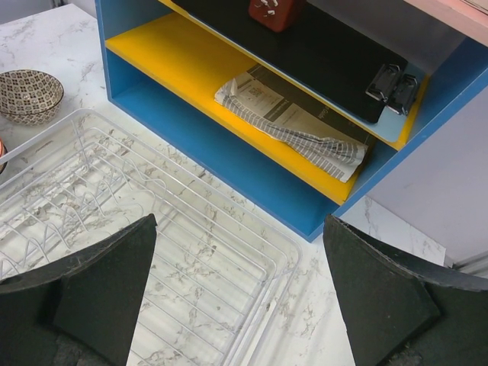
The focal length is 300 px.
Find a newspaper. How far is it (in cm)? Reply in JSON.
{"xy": [328, 148], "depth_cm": 44.6}
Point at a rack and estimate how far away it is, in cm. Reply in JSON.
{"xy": [87, 184], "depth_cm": 51.1}
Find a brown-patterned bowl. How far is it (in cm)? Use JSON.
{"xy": [31, 93], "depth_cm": 55.9}
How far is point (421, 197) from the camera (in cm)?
59.8
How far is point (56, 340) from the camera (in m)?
0.072
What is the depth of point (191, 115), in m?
0.648
